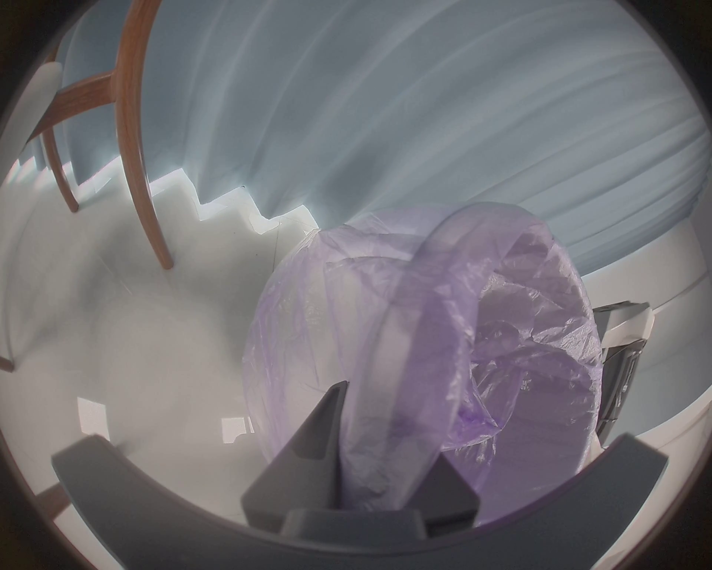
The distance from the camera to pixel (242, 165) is 0.404m.
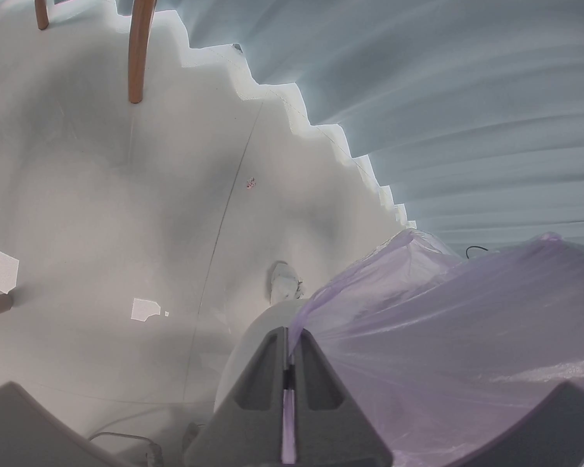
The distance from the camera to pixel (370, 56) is 0.357m.
